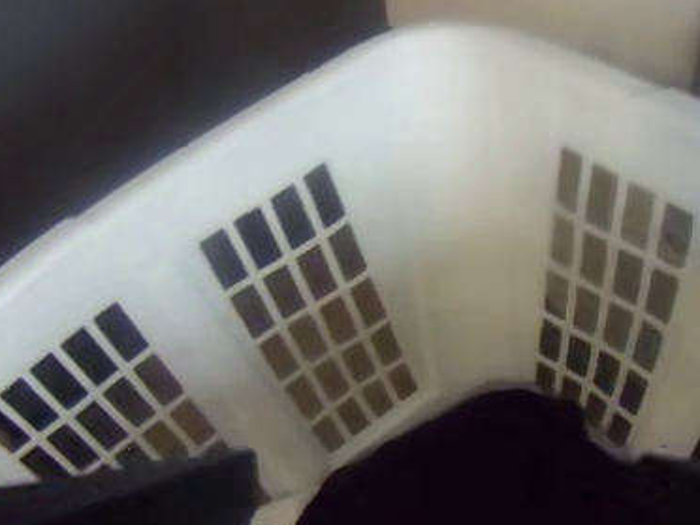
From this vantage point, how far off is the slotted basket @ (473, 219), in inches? 14.9 inches
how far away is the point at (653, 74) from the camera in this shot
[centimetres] 59.9 centimetres
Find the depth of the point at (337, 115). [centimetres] 33.5 centimetres
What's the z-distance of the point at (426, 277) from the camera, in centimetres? 41.1 centimetres
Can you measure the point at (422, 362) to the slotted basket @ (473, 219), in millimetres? 123 millimetres
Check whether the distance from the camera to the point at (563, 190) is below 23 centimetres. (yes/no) No
